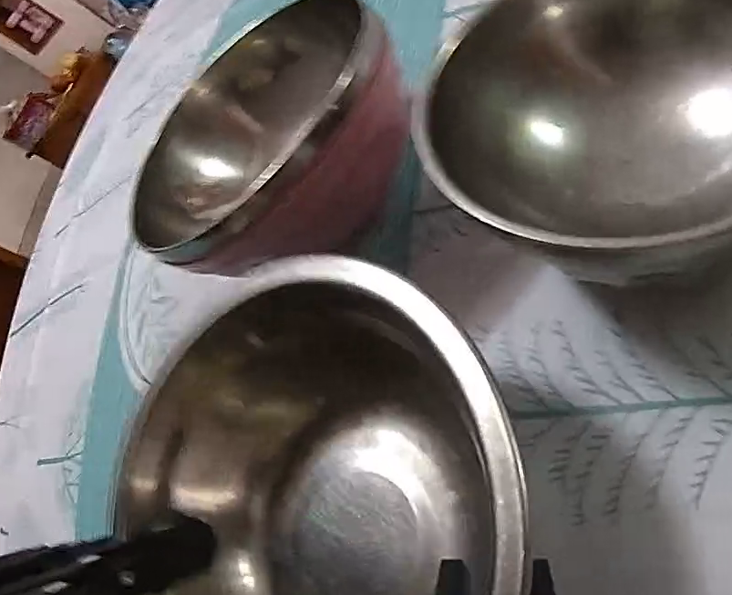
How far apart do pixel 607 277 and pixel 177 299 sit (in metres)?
0.228

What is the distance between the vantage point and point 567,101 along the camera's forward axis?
0.497 feet

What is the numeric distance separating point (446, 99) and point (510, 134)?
0.068 ft

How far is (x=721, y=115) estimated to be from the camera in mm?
126

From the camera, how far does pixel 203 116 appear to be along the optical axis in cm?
23.8

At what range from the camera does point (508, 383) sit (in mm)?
162

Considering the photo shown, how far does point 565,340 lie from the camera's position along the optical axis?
15.7 cm

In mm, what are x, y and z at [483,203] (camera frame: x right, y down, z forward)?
(28, -24, 134)

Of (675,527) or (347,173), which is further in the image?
(347,173)

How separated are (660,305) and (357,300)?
85 mm

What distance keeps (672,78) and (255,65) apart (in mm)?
167

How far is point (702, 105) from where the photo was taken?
0.130 meters

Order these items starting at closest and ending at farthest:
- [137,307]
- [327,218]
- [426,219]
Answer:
[327,218] → [426,219] → [137,307]

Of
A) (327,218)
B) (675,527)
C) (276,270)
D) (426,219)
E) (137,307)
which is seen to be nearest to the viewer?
(675,527)

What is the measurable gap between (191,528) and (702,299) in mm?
176

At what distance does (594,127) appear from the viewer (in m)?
0.149

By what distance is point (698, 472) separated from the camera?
0.119m

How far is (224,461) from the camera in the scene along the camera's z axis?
0.598 ft

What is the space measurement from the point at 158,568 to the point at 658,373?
163 mm

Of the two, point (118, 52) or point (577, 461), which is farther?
point (118, 52)

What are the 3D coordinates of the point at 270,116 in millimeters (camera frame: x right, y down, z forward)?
(-44, -79, 233)

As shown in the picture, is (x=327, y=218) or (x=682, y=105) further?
(x=327, y=218)

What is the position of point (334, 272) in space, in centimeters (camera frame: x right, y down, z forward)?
(-0.9, -0.7, 14.8)
